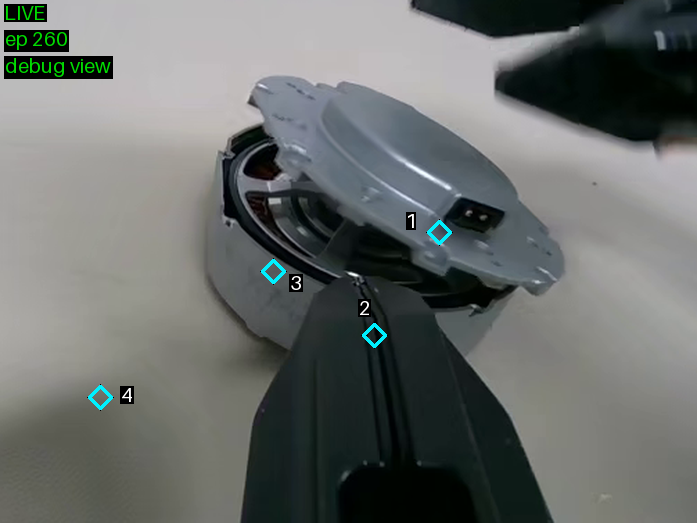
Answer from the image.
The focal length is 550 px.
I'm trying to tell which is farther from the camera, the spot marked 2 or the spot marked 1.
the spot marked 1
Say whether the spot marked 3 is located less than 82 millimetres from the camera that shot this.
nope
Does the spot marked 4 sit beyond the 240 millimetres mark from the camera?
nope
